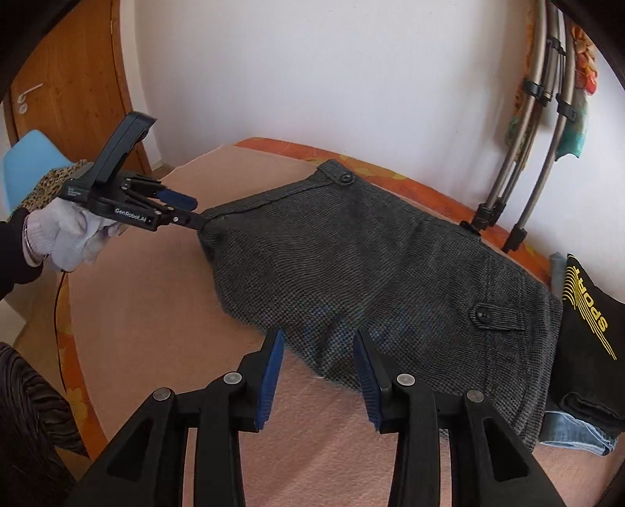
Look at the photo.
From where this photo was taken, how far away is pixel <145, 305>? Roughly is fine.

Pixel <145, 305> has a depth from the camera of 23 centimeters.

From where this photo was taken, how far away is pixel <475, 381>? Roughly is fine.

Pixel <475, 381> has a depth from the camera of 14 centimeters.

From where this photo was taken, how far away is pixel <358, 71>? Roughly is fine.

Pixel <358, 71> has a depth from the camera of 33 centimeters.

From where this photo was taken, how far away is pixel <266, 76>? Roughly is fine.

Pixel <266, 76> has a depth from the camera of 45 centimeters.

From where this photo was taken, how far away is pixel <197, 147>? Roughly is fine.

Pixel <197, 147> has a depth from the camera of 89 centimeters.

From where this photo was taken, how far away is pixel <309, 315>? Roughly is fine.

Pixel <309, 315> has a depth from the camera of 19 centimeters.

